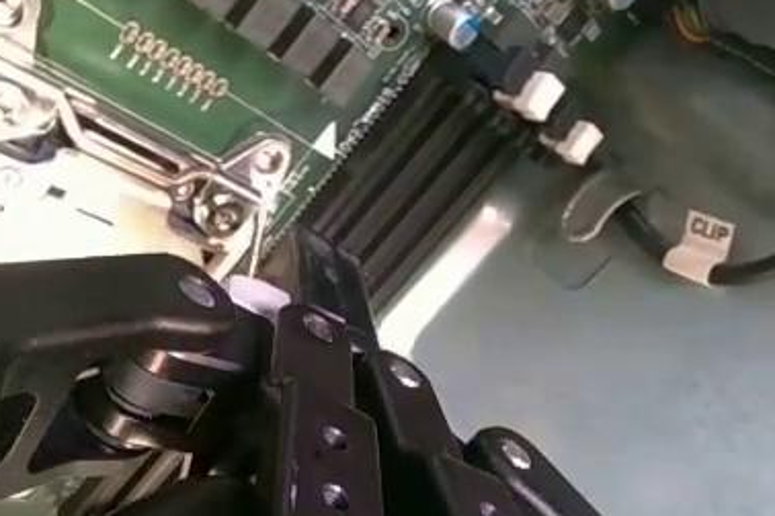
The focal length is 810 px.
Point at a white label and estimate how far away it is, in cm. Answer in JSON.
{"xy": [708, 234], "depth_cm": 15.9}
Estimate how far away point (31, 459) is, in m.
0.097
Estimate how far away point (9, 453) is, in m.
0.092
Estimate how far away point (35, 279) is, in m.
0.095
